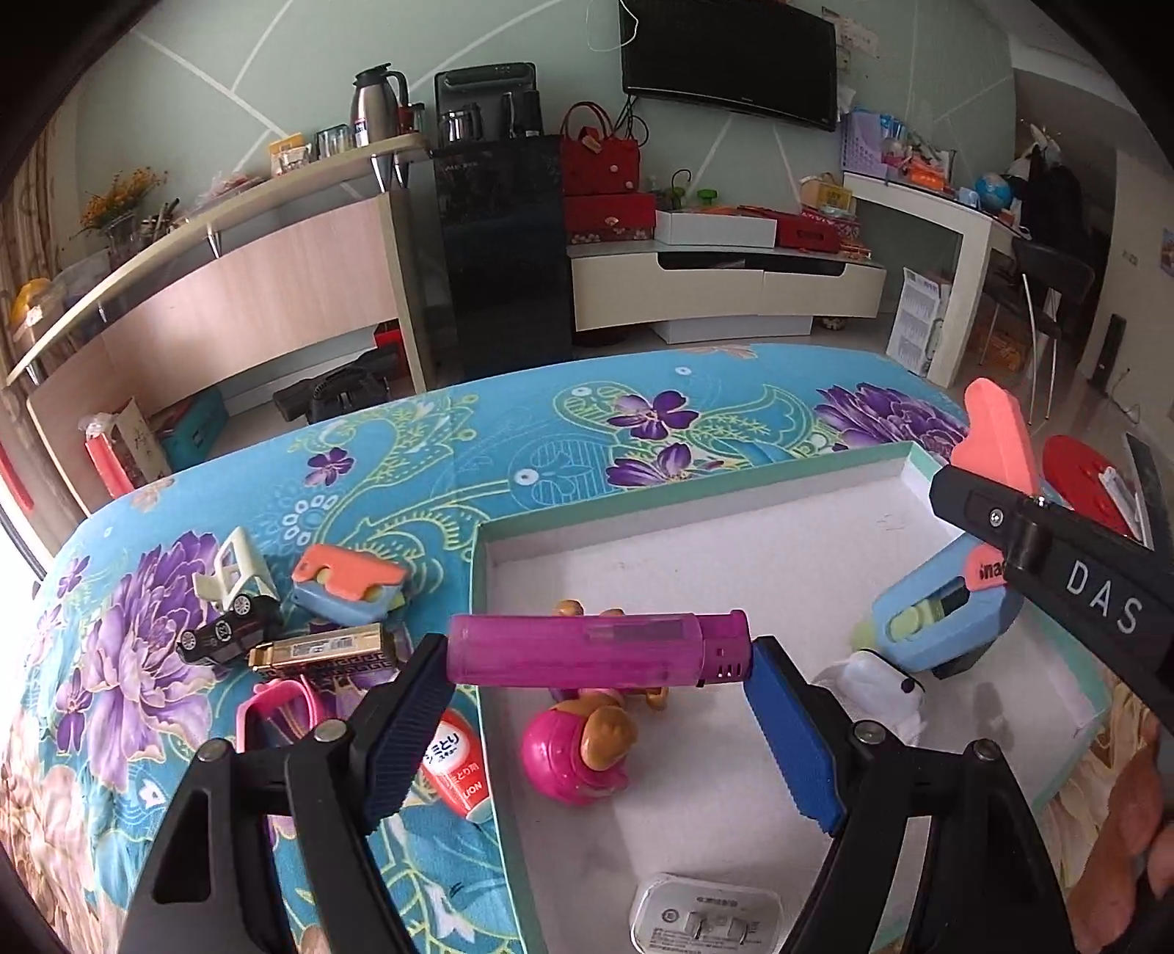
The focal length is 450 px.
Horizontally in the camera view, the space between the pink lighter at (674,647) and the black toy car lies on which side of the black toy car, left or right?
Options: right | left
right
Under the rule 'ignore the black toy car unless it is the farther of it and the pink lighter from the lens', is the black toy car ignored?
Options: no | yes
no
From which side should air be blown at the teal floral cloth at (401,481) to move it toward the photo's middle, left or right?
Options: left | right
left
A pointer held at the pink lighter should indicate the black toy car. Which way in the image does it aim horizontally, right or left?
Options: right | left
left
Using a heat-style depth colormap where near is light and far is dark, would the pink lighter or the black toy car be the darker patch? Answer the black toy car or the pink lighter.
Options: the black toy car | the pink lighter
the black toy car
